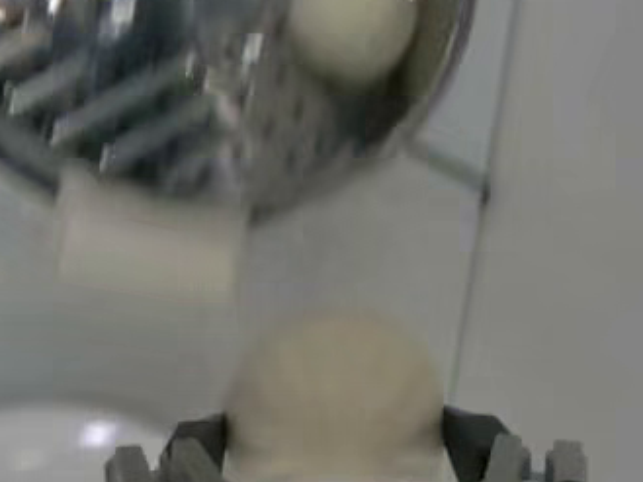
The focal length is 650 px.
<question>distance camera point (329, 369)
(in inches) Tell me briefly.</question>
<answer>In this image, the depth of point (329, 369) is roughly 8.8 inches.</answer>
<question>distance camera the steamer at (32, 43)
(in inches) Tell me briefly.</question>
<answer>In this image, the depth of the steamer at (32, 43) is roughly 12.7 inches.</answer>
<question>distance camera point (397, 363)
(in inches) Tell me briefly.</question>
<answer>In this image, the depth of point (397, 363) is roughly 8.9 inches.</answer>
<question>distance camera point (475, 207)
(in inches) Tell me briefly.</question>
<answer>In this image, the depth of point (475, 207) is roughly 23.4 inches.</answer>
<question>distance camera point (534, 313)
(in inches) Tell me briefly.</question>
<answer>In this image, the depth of point (534, 313) is roughly 23.3 inches.</answer>
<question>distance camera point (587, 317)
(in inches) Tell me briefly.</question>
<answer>In this image, the depth of point (587, 317) is roughly 24.5 inches.</answer>
